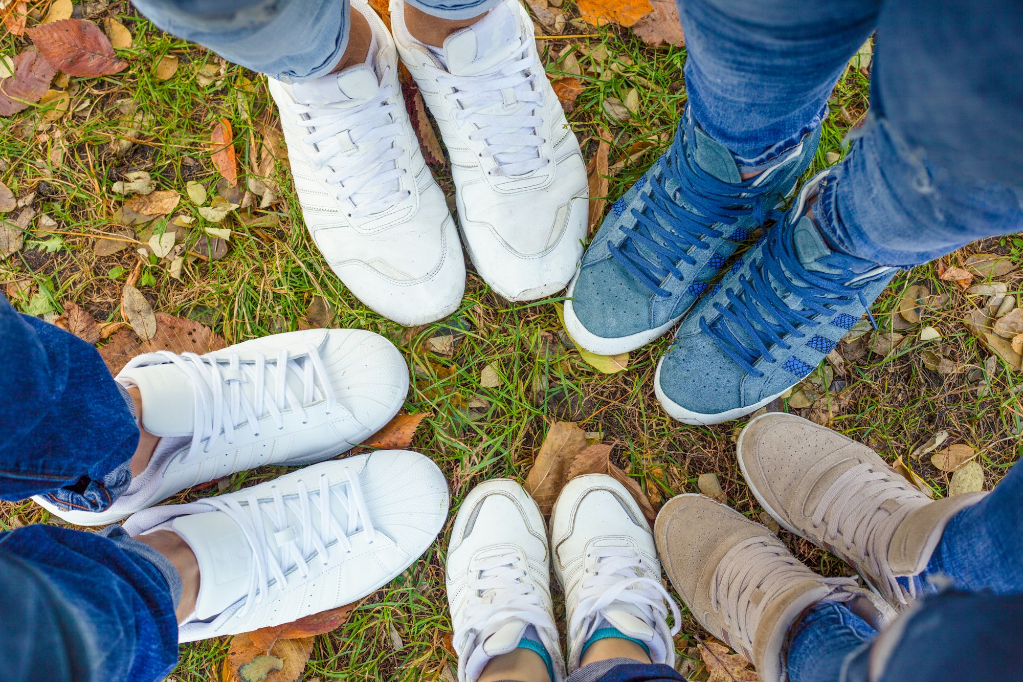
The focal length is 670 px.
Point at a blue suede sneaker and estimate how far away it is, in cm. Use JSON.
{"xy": [671, 239], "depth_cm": 49.9}
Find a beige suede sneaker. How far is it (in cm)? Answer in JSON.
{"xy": [844, 499], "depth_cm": 49.9}
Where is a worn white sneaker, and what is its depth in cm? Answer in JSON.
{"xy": [254, 409], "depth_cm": 52.1}
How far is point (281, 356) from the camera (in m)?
0.529
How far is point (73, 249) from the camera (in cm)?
57.6
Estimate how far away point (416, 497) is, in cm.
53.7
